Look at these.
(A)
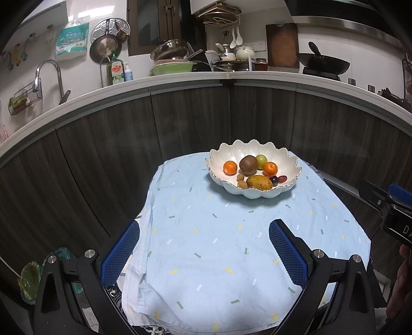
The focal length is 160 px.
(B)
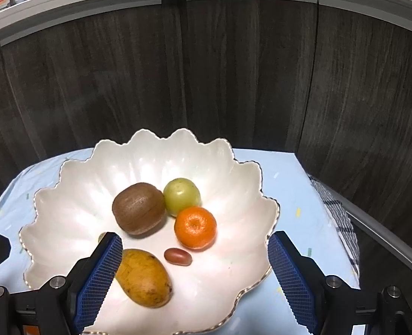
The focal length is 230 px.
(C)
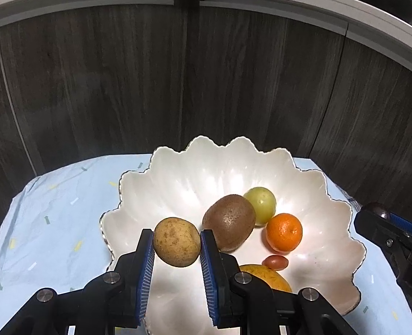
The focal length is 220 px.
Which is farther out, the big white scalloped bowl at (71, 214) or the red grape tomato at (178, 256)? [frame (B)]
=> big white scalloped bowl
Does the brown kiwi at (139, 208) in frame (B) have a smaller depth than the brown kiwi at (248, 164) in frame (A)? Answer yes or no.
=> yes
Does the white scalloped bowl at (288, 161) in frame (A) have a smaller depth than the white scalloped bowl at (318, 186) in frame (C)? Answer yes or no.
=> no
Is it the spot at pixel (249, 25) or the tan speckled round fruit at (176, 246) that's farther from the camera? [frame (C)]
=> spot at pixel (249, 25)
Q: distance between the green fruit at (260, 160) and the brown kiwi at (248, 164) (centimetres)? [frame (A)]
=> 6.1
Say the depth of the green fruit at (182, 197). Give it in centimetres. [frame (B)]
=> 27.1
